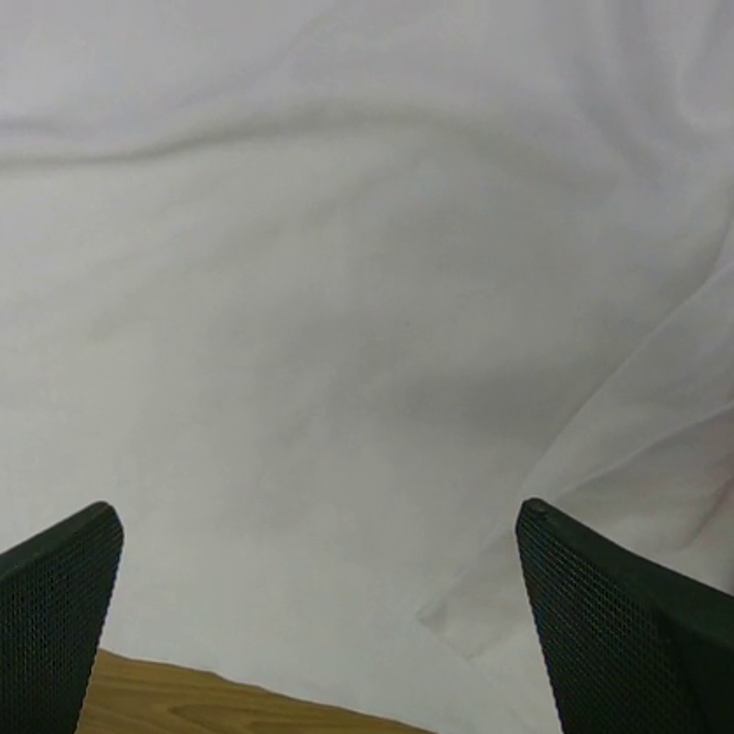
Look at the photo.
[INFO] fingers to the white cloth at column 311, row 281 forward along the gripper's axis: 9.8 cm
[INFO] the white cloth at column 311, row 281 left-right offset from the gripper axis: Left 0.3 cm
